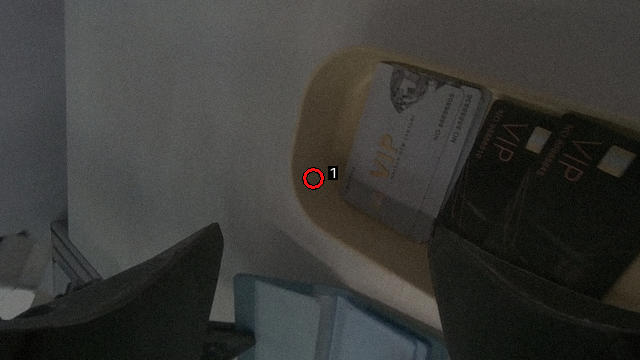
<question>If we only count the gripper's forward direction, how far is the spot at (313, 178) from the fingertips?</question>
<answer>about 7.3 centimeters</answer>
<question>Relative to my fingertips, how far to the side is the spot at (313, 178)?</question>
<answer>0.7 centimeters to the left</answer>
